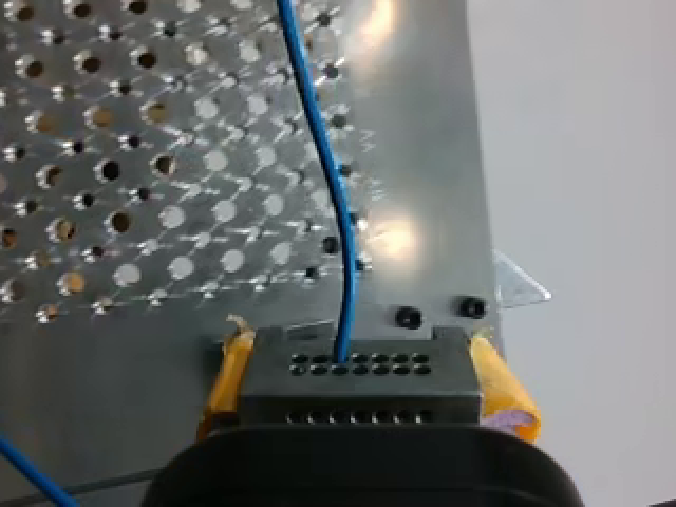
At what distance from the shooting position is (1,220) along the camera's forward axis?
23.5 cm

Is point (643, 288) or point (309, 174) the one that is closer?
point (309, 174)

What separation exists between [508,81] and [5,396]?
0.245 m

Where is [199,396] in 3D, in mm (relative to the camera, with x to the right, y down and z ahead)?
(-55, 57, 253)

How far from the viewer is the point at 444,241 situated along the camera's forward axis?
0.273 m

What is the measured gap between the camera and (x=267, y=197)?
0.255 m

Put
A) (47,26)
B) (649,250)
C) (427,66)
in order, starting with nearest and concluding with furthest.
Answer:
(47,26) → (427,66) → (649,250)

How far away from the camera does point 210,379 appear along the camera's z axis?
253 millimetres

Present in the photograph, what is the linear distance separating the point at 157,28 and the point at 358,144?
8.8 cm

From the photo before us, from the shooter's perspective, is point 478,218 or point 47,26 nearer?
point 47,26

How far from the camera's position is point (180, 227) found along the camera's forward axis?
24.9 centimetres

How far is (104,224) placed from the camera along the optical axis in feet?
0.796

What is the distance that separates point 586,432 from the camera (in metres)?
0.322

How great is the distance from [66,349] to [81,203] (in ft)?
0.181

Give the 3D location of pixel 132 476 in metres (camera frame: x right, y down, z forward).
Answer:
(-0.080, 0.087, 0.249)

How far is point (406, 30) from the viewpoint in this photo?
265mm

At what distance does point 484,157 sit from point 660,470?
0.645ft

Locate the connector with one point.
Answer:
[360,393]
